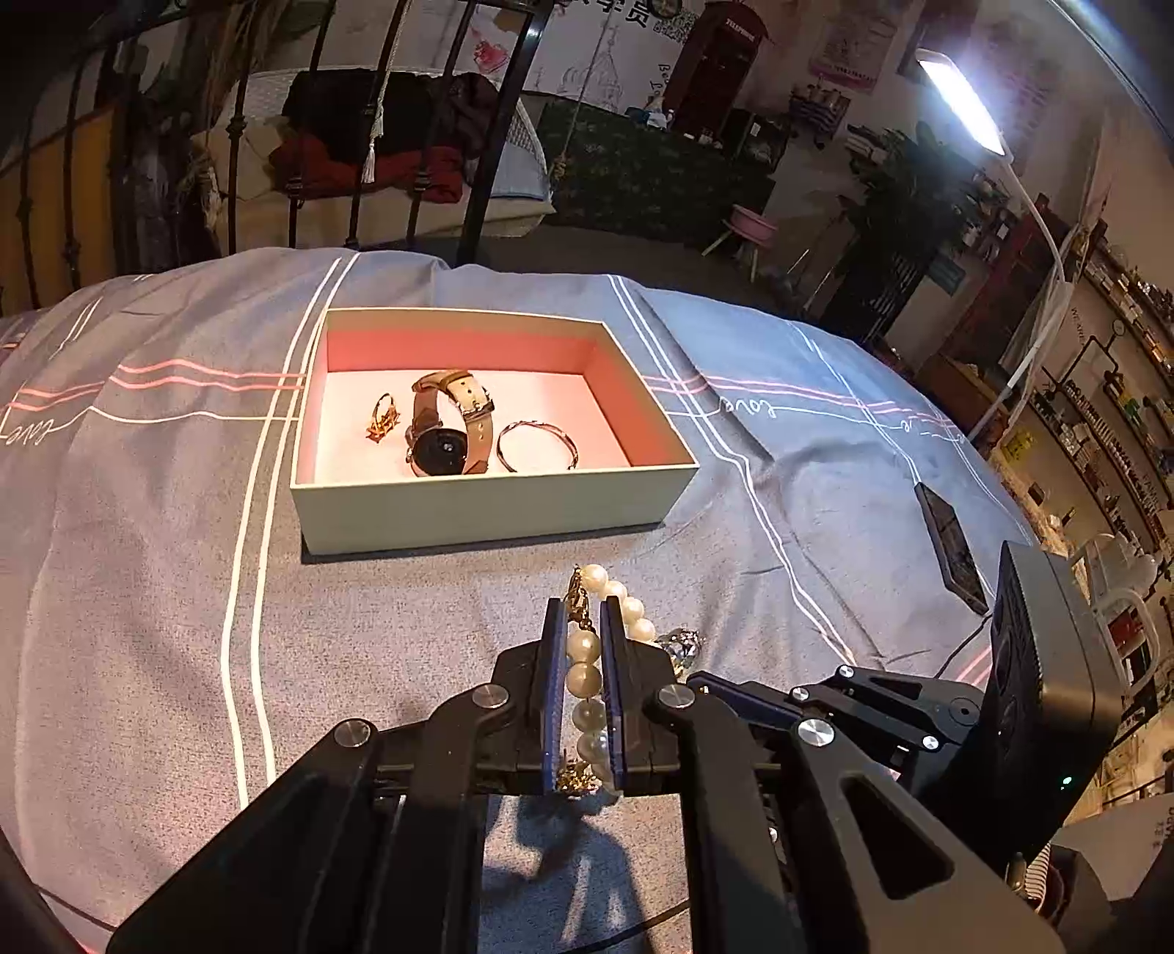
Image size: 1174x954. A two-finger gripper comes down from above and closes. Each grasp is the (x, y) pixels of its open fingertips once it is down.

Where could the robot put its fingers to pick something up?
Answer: [[282, 406], [351, 413]]

